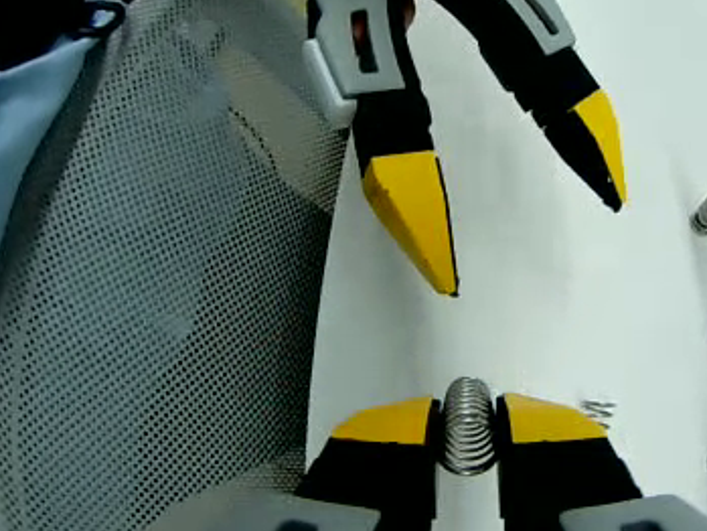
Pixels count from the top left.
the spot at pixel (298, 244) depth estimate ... 30.1 centimetres
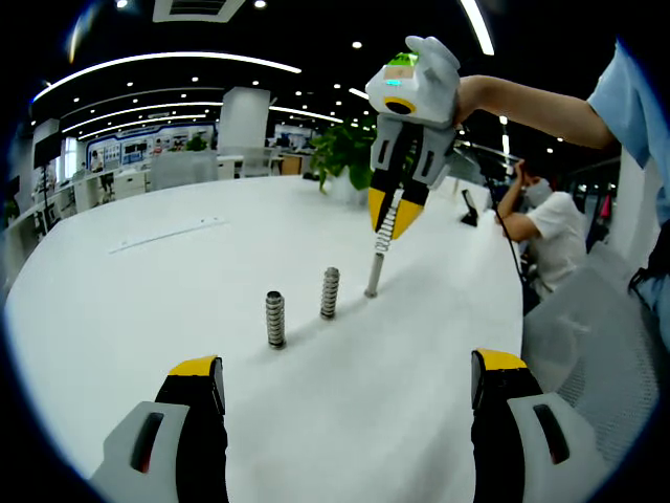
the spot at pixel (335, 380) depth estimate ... 16.7 centimetres
